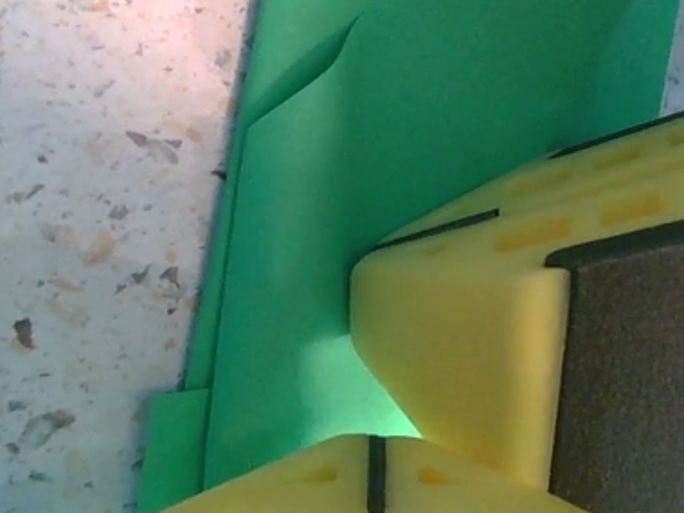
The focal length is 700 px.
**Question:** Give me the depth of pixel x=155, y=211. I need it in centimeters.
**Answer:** 8.7 centimeters.

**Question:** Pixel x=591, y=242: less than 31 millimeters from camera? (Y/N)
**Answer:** N.

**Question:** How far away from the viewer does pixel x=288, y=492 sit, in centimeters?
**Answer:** 7.6 centimeters.

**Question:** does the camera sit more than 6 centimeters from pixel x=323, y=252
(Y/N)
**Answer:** Y.

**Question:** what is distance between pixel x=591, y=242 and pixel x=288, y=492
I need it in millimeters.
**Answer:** 41 millimeters.

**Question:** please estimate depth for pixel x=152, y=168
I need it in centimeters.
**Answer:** 8.5 centimeters.

